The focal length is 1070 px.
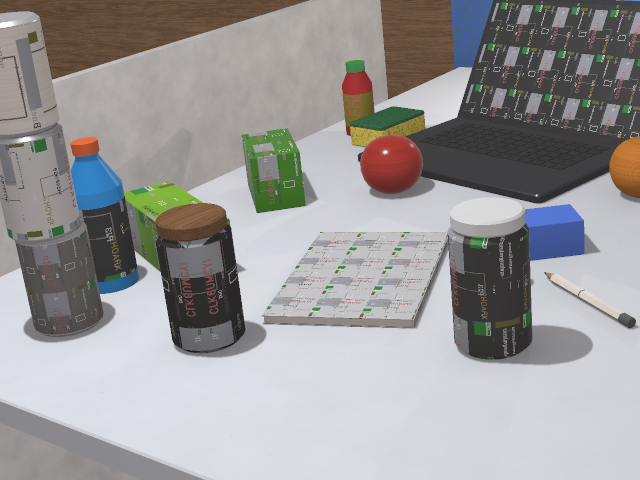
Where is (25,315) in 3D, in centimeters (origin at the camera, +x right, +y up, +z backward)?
(-32.7, -8.4, -118.8)

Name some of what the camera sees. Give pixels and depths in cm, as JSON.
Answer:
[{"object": "bottle", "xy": [356, 93], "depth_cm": 168.7}]

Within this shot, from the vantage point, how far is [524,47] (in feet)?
5.42

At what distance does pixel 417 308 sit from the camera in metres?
1.08

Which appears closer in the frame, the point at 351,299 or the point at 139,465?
the point at 139,465

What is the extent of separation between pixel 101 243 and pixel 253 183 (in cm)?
27.2

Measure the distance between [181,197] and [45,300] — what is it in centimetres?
25.2

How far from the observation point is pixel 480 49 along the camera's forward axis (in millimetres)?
1712

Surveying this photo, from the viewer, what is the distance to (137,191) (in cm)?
134.0

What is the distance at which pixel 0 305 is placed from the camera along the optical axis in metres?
1.22

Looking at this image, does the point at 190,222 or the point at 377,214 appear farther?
the point at 377,214

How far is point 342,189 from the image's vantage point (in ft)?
4.85

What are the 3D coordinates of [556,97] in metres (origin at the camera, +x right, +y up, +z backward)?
(0.351, 0.211, -1.589)

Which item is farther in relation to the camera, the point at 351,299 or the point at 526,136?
the point at 526,136

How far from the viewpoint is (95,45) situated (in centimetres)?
521.3

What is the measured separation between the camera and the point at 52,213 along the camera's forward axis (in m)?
1.07

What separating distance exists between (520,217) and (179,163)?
3.100 ft

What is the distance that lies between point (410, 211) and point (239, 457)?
22.38 inches
